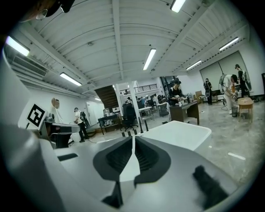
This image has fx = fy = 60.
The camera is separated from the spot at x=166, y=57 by 2.14 meters.
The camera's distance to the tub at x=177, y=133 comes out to 0.67 meters.
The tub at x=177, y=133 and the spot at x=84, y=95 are 5.36 meters apart.
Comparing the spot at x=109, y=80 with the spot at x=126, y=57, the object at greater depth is the spot at x=109, y=80.
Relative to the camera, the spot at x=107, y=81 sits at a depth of 3.52 meters.
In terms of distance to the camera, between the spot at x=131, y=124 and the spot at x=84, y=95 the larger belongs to the spot at x=84, y=95.
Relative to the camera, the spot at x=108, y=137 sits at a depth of 2.54 meters.
